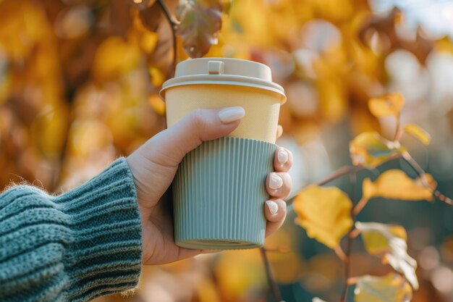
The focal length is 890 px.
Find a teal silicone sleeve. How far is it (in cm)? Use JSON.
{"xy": [222, 195], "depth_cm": 65.2}
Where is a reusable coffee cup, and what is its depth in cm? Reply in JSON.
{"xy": [224, 161], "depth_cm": 65.2}
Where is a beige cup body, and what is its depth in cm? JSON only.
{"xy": [229, 97], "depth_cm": 64.6}
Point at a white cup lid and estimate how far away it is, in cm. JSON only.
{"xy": [223, 74], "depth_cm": 64.3}
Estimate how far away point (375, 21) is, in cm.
88.0
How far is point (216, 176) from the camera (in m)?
0.652
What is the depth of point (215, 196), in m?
0.653
